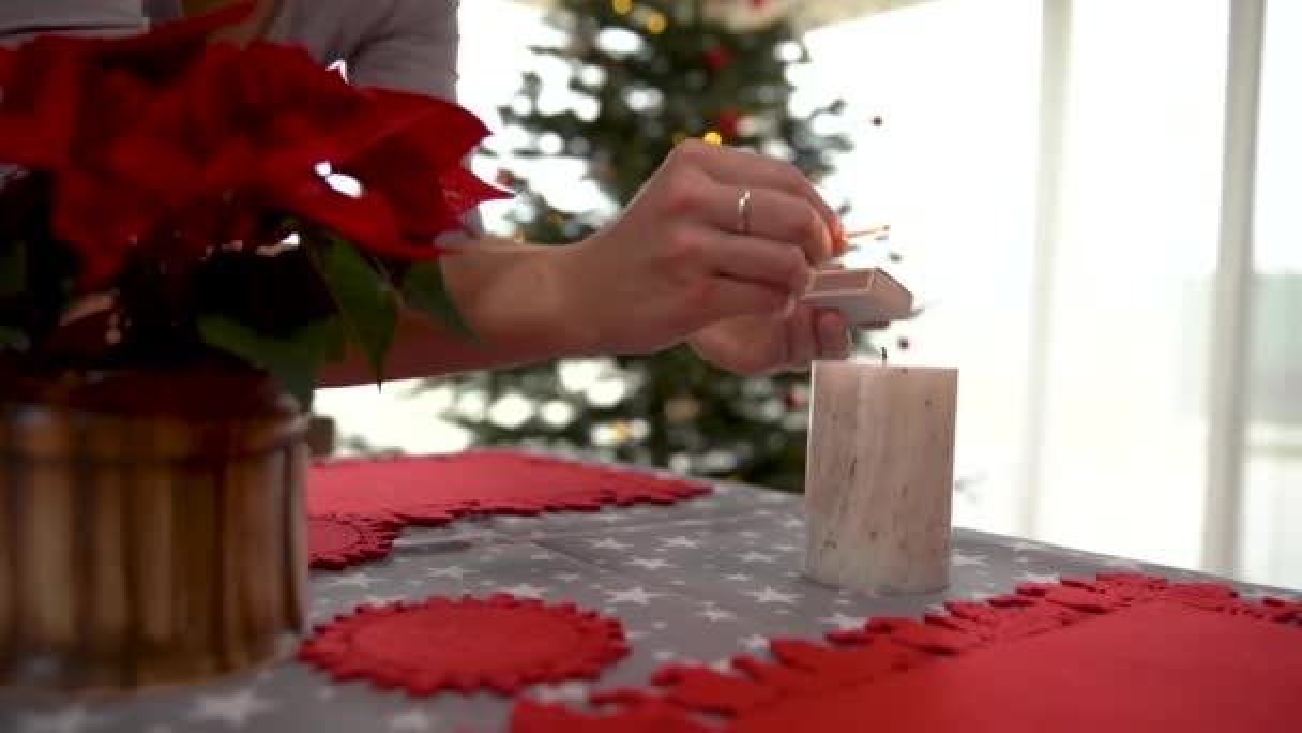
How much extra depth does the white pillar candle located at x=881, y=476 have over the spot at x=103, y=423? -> 17 cm.
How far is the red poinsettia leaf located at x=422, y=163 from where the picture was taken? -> 59 cm.
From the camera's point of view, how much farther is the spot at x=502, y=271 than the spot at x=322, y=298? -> 19 cm.
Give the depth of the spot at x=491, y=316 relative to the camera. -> 76 cm.
